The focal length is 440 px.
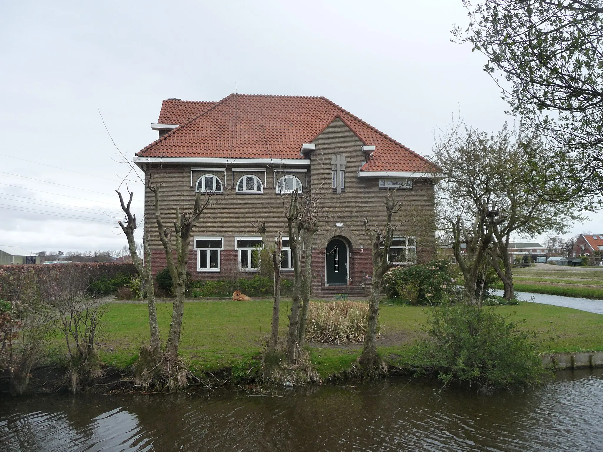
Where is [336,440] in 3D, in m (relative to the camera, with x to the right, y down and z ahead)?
(0.50, 3.05, 6.20)

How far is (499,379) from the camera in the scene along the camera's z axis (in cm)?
780

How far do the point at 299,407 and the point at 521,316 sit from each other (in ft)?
30.2

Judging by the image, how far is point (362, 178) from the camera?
67.1ft

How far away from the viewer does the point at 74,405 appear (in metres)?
7.55

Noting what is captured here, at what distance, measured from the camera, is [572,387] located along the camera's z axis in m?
8.26

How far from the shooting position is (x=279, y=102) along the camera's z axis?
24.3 m

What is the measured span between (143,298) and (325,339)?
10922mm

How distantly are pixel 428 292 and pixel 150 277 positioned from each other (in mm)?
11426

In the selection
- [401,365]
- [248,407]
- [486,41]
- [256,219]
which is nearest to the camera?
[486,41]

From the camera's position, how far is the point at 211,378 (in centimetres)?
826

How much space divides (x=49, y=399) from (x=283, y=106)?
19258 mm

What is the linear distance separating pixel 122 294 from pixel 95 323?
1056 cm

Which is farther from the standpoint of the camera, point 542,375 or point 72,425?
point 542,375

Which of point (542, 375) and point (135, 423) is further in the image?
point (542, 375)

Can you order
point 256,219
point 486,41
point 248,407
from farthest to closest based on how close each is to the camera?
1. point 256,219
2. point 248,407
3. point 486,41

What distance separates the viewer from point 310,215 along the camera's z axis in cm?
867

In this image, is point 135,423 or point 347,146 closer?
point 135,423

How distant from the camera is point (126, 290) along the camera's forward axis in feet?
59.9

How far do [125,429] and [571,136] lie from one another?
7.80 m

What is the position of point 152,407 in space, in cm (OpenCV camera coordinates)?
(-251, 306, 734)

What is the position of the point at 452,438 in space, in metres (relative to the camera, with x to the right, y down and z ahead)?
(2.17, 3.04, 6.26)

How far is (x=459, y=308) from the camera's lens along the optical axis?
832 cm
